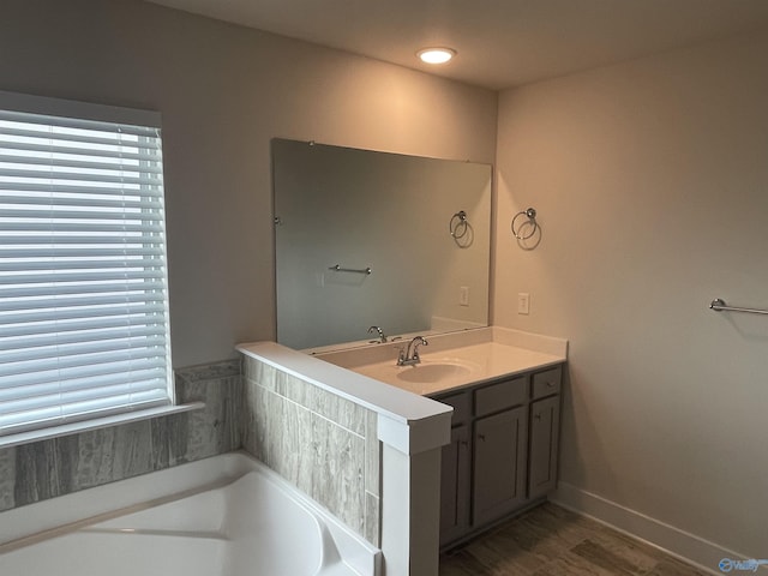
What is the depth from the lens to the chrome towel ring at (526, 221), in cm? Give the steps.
Edges: (526, 208), (526, 240)
True span across the line of sight ≈ 18.7 cm
Apparent span = 240 - 208 = 32 px
Focal length ≈ 520 px
Depth = focal length × true span / apparent span = 520 × 18.7 / 32 = 303.9 cm
